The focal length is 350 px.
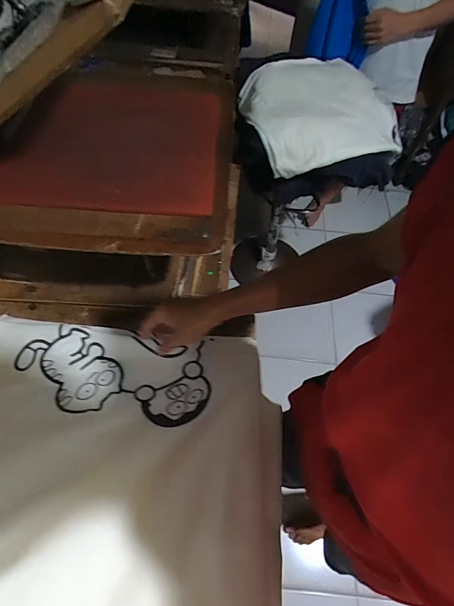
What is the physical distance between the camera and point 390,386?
0.247m

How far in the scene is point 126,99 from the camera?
0.844m

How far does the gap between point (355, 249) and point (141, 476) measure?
1.395 ft

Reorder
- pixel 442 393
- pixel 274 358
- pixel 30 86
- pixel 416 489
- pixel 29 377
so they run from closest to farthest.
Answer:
pixel 442 393, pixel 416 489, pixel 30 86, pixel 29 377, pixel 274 358

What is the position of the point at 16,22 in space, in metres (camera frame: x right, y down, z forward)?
(-0.328, -0.436, 0.552)

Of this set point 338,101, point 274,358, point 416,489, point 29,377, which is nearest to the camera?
point 416,489

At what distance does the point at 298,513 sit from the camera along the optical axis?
122.4cm

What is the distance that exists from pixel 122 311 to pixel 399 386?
0.554 metres

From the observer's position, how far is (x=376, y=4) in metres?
1.102

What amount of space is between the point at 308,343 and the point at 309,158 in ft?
2.874

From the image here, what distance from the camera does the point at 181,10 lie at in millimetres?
1087

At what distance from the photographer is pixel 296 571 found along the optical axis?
1172 millimetres

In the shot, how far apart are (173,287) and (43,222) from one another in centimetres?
26.7

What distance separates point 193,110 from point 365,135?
1.592 ft

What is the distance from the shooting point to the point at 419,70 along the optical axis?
51.63 inches

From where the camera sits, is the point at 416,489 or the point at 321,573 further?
the point at 321,573

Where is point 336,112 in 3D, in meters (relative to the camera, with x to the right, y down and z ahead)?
(0.299, -0.520, 0.968)

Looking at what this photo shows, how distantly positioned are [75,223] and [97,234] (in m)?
0.044

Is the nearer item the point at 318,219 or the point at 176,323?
the point at 176,323

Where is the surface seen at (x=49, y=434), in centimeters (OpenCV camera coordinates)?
(-26.1, 19.3, 52.1)

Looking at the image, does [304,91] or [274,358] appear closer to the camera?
[304,91]

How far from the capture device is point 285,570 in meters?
1.171

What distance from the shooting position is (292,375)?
160.1cm
